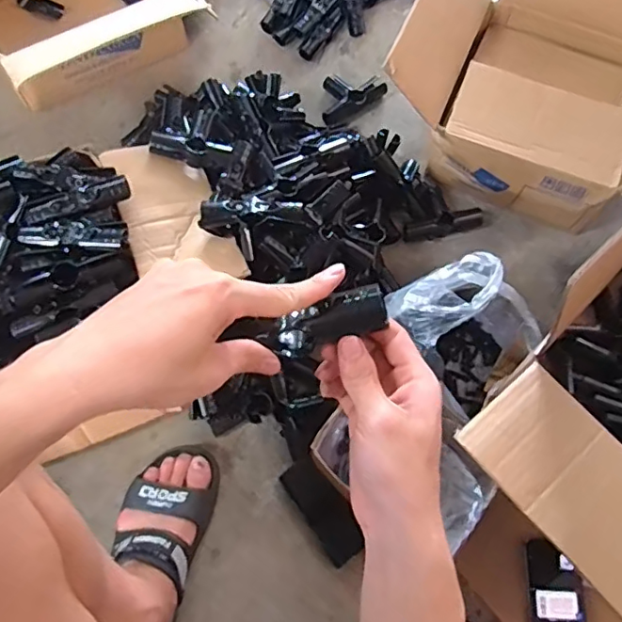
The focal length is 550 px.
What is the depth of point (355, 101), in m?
0.999
